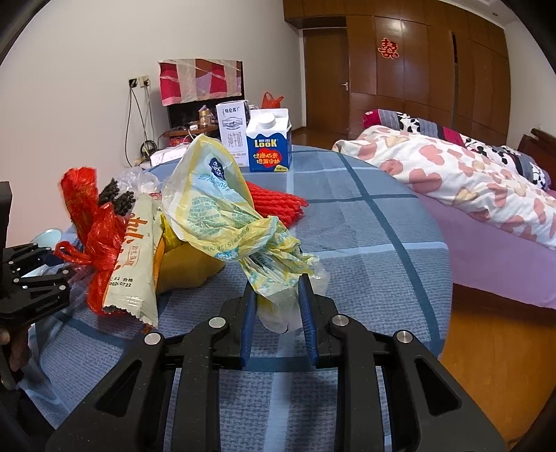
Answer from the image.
By my estimate, the point at (187, 111) is 1409 mm from the camera.
From the lens, the table at (365, 223) is about 224 mm away.
Straight-line distance, the table at (365, 223) to the point at (187, 111): 1690 mm.
Along the camera's viewing axis, the point at (239, 146) is 387 mm out.
